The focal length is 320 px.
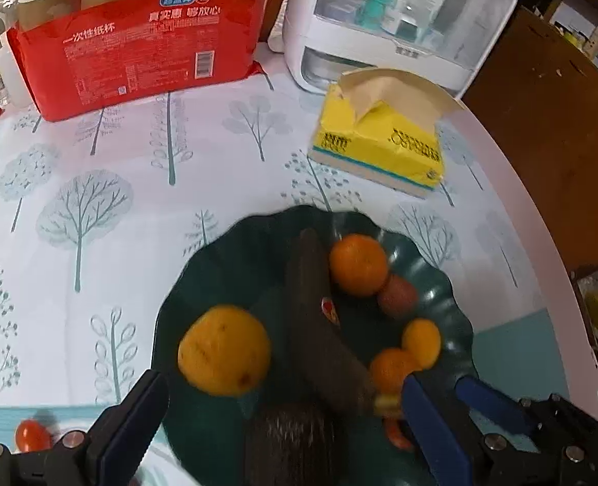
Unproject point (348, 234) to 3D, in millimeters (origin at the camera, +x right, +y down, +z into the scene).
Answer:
(39, -7, 251)

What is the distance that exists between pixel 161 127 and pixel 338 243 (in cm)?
22.7

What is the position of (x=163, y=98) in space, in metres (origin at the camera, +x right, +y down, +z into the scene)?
(-0.159, -0.181, 0.331)

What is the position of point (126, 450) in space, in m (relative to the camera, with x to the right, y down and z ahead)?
(-0.049, 0.057, 0.065)

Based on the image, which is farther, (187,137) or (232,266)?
(187,137)

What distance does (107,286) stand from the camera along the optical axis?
20.7 cm

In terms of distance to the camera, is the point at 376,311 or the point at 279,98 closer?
the point at 376,311

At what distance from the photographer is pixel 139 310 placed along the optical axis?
20.5 cm

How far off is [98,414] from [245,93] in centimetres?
36.7

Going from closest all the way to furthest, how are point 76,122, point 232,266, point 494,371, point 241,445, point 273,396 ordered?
point 241,445, point 273,396, point 232,266, point 494,371, point 76,122

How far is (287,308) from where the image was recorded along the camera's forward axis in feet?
0.680

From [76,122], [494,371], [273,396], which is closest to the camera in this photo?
[273,396]

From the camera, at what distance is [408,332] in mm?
216

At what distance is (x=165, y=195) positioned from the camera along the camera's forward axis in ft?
0.849

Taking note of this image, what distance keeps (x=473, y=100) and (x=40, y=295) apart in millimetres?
2296

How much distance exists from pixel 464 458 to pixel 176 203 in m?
0.263

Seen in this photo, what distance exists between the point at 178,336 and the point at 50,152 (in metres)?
0.269

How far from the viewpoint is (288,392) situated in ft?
0.637

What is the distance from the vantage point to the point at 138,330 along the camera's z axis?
0.197 m

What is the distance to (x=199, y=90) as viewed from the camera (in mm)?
349

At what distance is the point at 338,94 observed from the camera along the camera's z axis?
0.302 metres

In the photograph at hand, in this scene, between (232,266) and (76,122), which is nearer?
(232,266)

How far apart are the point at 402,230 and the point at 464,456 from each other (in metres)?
0.252
